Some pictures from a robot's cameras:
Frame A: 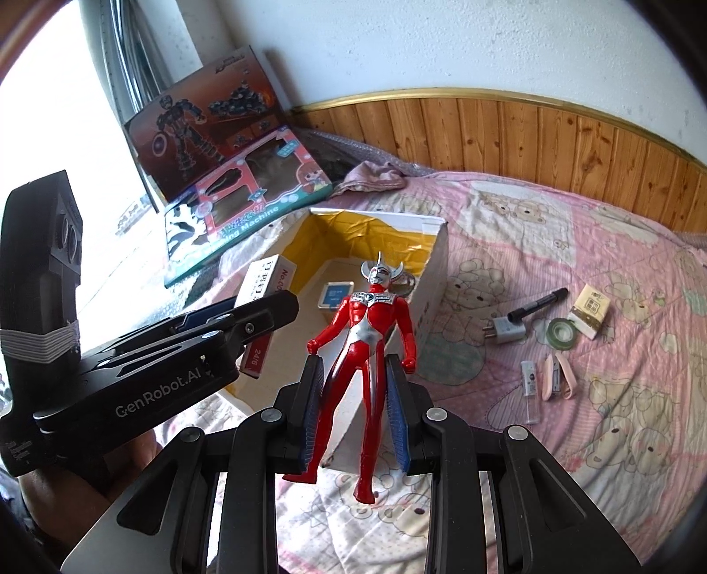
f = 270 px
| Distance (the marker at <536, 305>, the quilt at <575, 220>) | 29.7cm |
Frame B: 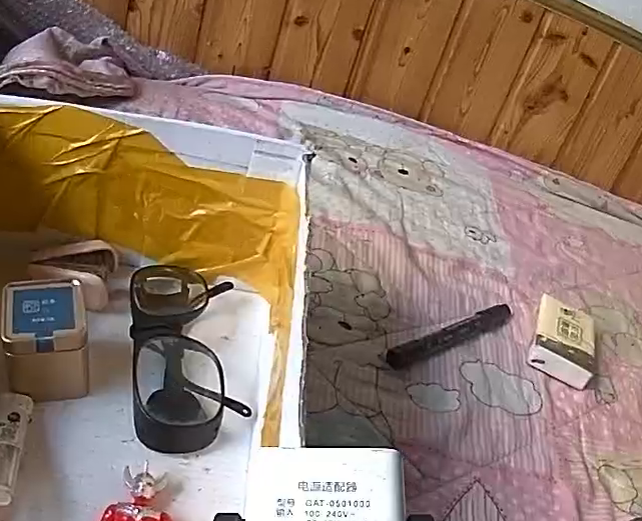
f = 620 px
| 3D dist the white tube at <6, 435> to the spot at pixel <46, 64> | 40.3cm |
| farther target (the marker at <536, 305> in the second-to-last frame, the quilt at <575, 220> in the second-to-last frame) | the quilt |
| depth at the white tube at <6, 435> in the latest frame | 27.1cm |
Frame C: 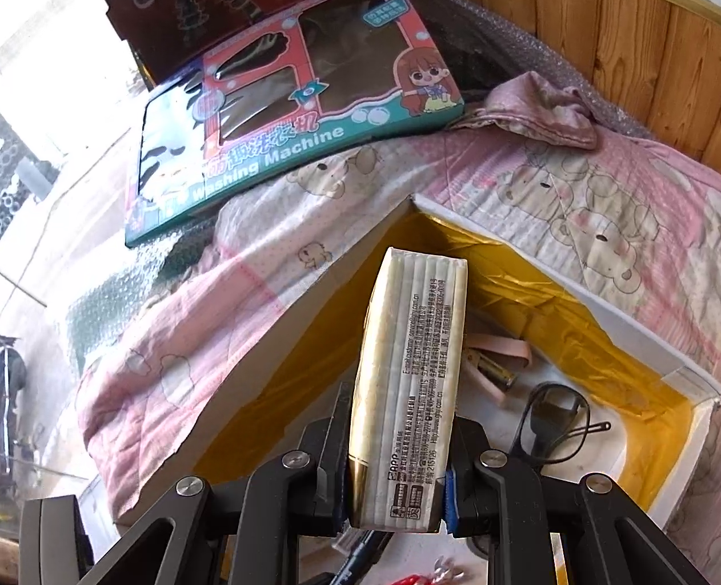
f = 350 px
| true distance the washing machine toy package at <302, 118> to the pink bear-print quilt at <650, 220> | 41.3cm |
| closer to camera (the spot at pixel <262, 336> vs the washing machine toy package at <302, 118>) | the spot at pixel <262, 336> |
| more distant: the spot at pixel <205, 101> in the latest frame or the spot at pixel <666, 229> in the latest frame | the spot at pixel <205, 101> in the latest frame |
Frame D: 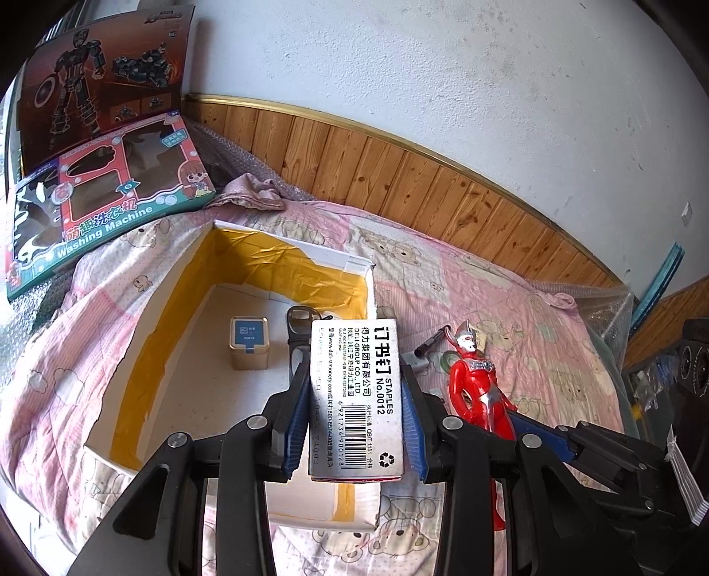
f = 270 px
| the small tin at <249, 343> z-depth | 29.3cm |
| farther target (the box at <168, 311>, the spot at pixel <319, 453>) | the box at <168, 311> |
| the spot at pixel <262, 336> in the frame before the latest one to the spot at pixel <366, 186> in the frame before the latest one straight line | 23.1cm |
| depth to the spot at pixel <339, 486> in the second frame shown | 10.6cm |
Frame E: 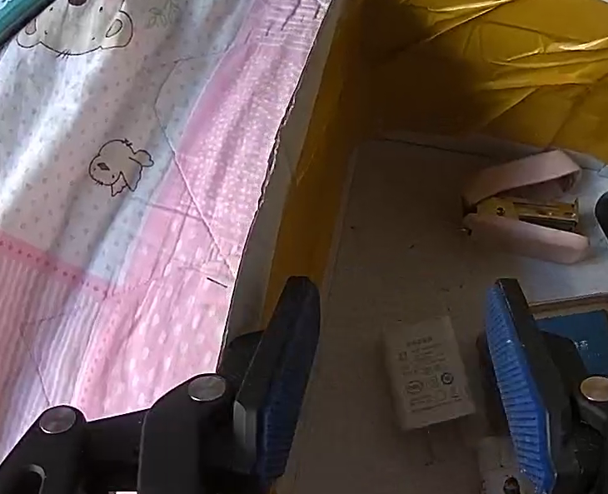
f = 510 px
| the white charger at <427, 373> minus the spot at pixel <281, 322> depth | 9.0cm |
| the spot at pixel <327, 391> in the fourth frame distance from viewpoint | 10.5cm |
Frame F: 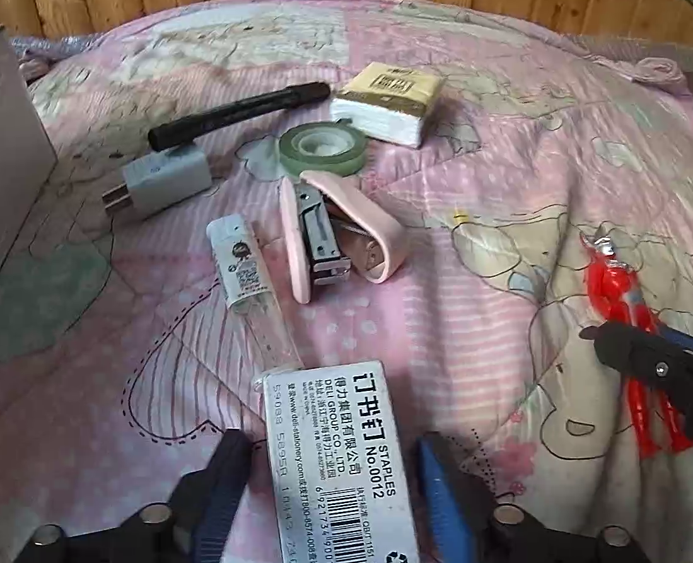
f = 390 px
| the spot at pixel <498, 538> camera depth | 6.3cm |
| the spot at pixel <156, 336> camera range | 13.7cm |
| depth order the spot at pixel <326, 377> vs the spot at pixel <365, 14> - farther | the spot at pixel <365, 14> |
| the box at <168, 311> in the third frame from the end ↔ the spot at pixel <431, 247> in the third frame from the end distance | 62.1cm |
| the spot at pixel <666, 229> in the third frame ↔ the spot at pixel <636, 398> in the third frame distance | 22.2cm |
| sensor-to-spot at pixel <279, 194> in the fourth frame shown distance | 63.6cm |
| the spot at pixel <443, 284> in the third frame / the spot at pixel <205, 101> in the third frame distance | 51.0cm |
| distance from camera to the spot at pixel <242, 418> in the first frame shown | 33.9cm |
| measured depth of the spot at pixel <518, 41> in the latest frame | 41.9cm |
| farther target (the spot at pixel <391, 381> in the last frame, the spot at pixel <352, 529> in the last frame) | the spot at pixel <391, 381> in the last frame |
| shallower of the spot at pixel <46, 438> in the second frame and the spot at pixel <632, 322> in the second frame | the spot at pixel <46, 438> in the second frame |
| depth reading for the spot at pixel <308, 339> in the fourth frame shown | 35.9cm |
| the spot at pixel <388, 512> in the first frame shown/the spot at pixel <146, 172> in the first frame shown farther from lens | the spot at pixel <146, 172> in the first frame shown |
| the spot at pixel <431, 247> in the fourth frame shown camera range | 69.1cm |
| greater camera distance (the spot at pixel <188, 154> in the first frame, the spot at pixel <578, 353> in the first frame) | the spot at pixel <188, 154> in the first frame |
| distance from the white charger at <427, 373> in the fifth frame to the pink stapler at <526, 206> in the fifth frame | 8.6cm |
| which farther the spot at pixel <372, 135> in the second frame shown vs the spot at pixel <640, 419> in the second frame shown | the spot at pixel <372, 135> in the second frame shown |
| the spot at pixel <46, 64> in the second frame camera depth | 53.9cm |
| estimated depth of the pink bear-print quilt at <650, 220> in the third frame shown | 27.6cm |
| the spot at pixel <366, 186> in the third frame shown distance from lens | 36.6cm |
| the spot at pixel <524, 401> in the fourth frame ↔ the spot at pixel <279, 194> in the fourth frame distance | 72.6cm |
